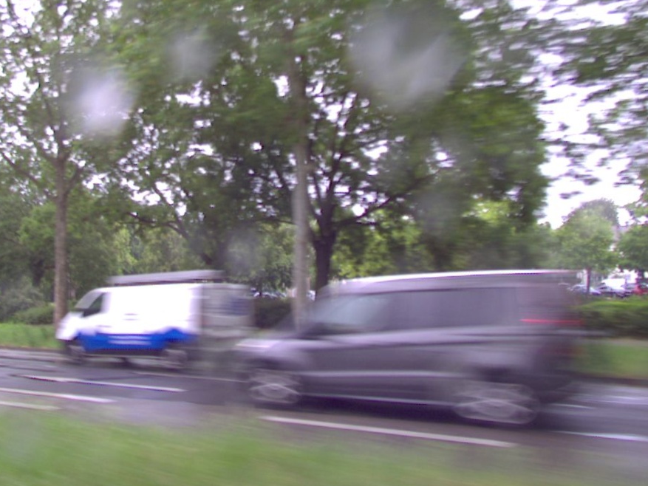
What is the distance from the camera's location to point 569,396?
8279mm

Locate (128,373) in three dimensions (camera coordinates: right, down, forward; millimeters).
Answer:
(-4467, 2890, 16292)

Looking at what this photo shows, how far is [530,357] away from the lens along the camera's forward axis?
27.8 feet

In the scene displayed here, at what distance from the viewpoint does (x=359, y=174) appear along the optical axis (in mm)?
32320

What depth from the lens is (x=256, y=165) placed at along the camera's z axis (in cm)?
2652

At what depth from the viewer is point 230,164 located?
29.9 meters

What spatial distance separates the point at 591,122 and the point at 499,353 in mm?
16004

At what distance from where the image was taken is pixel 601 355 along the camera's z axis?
811 centimetres

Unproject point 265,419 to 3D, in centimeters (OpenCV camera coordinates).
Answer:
(-125, 363, 1543)

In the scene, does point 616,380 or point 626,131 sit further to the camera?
point 626,131

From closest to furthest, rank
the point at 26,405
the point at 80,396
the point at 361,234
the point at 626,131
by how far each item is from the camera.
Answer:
the point at 26,405 < the point at 80,396 < the point at 626,131 < the point at 361,234

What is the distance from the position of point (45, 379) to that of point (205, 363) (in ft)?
11.1

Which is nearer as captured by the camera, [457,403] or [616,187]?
[457,403]

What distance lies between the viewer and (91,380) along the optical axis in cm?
1444

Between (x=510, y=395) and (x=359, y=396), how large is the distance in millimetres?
1874

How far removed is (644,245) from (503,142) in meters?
70.2

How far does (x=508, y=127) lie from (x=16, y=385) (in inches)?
577

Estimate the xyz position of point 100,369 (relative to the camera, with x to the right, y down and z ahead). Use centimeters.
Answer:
(-533, 294, 1692)

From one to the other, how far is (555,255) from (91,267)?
3234 centimetres

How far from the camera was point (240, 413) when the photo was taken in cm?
1489

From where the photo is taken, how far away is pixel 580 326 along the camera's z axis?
27.3ft

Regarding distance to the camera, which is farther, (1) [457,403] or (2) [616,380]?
(1) [457,403]

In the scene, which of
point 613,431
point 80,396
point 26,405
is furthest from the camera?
point 80,396
